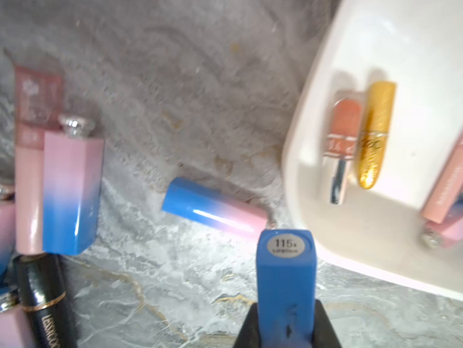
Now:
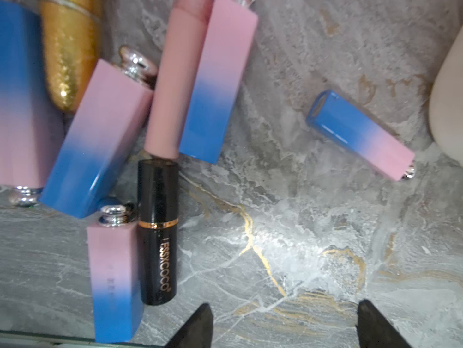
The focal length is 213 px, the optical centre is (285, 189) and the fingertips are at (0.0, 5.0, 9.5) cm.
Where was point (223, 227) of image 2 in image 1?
[114, 292]
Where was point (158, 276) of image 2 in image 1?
[47, 345]
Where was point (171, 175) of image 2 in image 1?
[44, 266]
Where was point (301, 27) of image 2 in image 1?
[147, 128]
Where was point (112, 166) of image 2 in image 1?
out of view
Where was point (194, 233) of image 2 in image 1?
[88, 300]
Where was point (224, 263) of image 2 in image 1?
[121, 320]
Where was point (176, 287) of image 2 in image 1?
[76, 347]
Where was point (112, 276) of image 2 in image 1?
out of view
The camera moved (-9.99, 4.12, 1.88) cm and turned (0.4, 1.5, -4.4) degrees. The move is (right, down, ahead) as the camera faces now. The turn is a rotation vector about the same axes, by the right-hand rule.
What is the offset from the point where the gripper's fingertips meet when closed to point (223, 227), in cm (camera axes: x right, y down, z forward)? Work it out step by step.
Match in image 1: (114, 292)
Lens distortion: small
With the camera's turn undone = (114, 292) rotated by (-0.4, -1.5, 4.4) degrees = (96, 282)
Shift in x = 96 - 223 = -127 px
Pixels from centre = 96 - 285 = -189 px
Depth = (focal length · move right - pixels from centre · move ahead) / shift = (213 · (-9.99) - (-189) · 1.88) / (-127) = (-2127.87 - (-355.32)) / (-127) = -1772.55 / (-127) = 14.0 cm
Right of the camera = (x - centre x) · depth / focal length = (223 - 285) · 14.0 / 213 = -4.1 cm
Down from the camera = (y - centre y) · depth / focal length = (227 - 189) · 14.0 / 213 = 2.5 cm
Offset = (right, down, depth) - fingertips = (-4.1, 2.5, 14.0) - (0.0, 5.0, 9.5) = (-4.1, -2.5, 4.5) cm
Between the fingers? no
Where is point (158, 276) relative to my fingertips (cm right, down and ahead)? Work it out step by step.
Match in image 1: (47, 345)
Lens distortion: small
With the camera's turn undone = (47, 345) rotated by (-0.4, -1.5, 4.4) degrees = (21, 333)
Shift in x = 21 - 158 = -137 px
Pixels from centre = 21 - 285 = -264 px
Depth = (focal length · move right - pixels from centre · move ahead) / shift = (213 · (-9.99) - (-264) · 1.88) / (-137) = (-2127.87 - (-496.32)) / (-137) = -1631.55 / (-137) = 11.9 cm
Right of the camera ≈ -7.1 cm
Down from the camera ≈ 4.5 cm
Offset = (right, down, depth) - fingertips = (-7.1, 4.5, 11.9) - (0.0, 5.0, 9.5) = (-7.1, -0.5, 2.4) cm
Between the fingers? no
